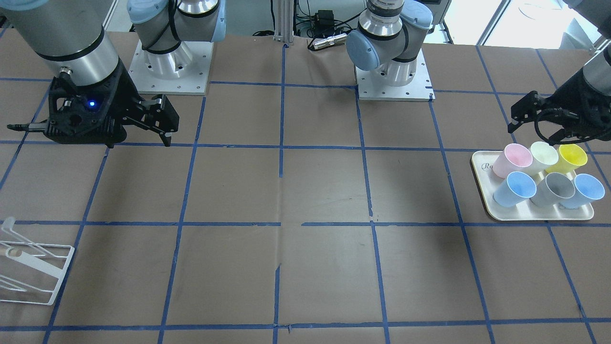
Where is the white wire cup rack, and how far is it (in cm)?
(30, 272), 76.6 cm
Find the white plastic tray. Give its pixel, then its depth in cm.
(483, 162), 97.6 cm
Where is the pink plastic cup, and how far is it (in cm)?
(513, 157), 93.4 cm
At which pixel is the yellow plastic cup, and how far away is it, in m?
(571, 157), 0.937 m
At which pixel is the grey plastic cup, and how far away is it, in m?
(555, 188), 0.886 m
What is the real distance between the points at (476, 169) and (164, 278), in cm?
87.5
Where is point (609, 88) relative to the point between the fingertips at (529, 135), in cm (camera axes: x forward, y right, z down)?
-18.1, 0.5, -5.2
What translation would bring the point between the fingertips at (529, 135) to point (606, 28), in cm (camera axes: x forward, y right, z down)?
-21.0, -2.7, -13.3
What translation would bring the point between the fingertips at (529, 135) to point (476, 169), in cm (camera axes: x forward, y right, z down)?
25.5, 2.0, 6.8
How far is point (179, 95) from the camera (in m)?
1.043
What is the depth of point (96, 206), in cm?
85.3
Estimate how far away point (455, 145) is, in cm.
99.7
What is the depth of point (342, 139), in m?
0.990
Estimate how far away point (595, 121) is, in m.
0.521
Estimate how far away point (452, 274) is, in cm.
81.2
